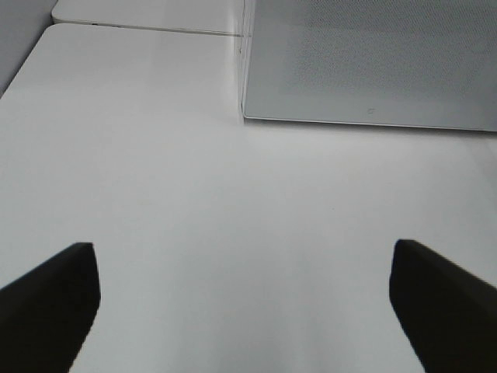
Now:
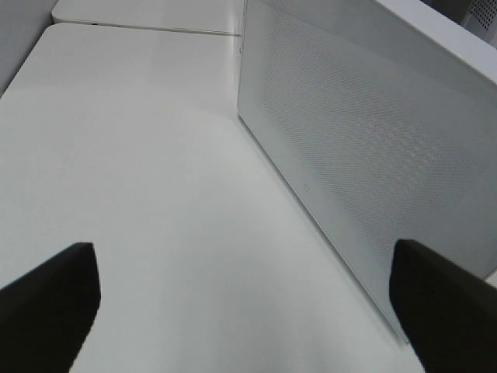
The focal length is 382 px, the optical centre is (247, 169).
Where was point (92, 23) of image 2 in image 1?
[92, 23]
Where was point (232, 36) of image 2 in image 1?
[232, 36]
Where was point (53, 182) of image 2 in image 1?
[53, 182]
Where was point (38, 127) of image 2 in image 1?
[37, 127]
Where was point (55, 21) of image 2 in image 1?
[55, 21]
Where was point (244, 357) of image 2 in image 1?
[243, 358]
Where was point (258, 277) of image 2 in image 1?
[258, 277]
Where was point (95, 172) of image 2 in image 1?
[94, 172]
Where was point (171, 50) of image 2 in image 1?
[170, 50]
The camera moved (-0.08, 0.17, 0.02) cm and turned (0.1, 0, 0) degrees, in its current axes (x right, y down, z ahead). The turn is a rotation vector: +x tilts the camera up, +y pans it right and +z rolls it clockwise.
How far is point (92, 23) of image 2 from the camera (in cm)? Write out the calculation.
Same point in image 1: (92, 23)
Lens distortion: small
With the camera's turn undone = (92, 23) rotated by (-0.1, 0, 0) degrees = (92, 24)
Shift in y = 24 - 23 = 1 px, too small to triangulate
Depth by eye: about 63.5 cm
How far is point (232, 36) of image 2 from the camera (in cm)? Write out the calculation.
Same point in image 1: (232, 36)
Lens distortion: small
With the camera's turn undone = (232, 36) rotated by (-0.1, 0, 0) degrees = (232, 37)
Shift in y = 37 - 36 = 1 px, too small to triangulate
Depth by eye: about 64.1 cm
